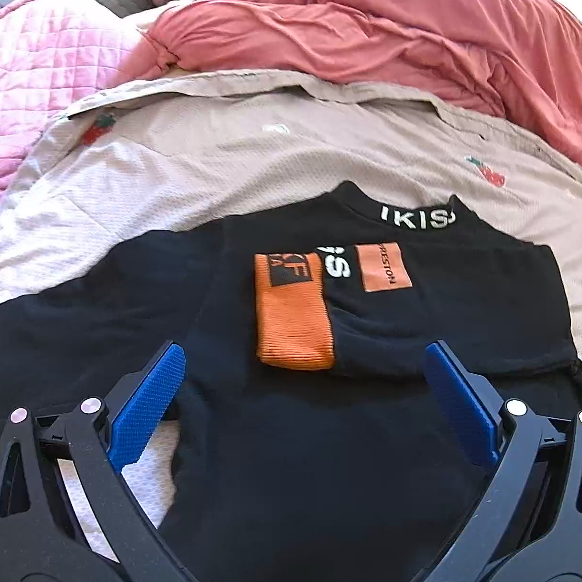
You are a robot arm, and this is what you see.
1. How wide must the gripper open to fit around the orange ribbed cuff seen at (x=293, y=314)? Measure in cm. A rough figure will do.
5 cm
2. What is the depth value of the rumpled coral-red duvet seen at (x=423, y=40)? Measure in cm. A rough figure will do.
39 cm
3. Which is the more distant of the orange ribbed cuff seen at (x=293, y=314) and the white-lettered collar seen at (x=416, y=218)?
the white-lettered collar
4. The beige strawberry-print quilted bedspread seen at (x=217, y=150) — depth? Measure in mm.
314 mm
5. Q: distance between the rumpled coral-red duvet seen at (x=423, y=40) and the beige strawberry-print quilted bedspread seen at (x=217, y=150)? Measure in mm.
425 mm
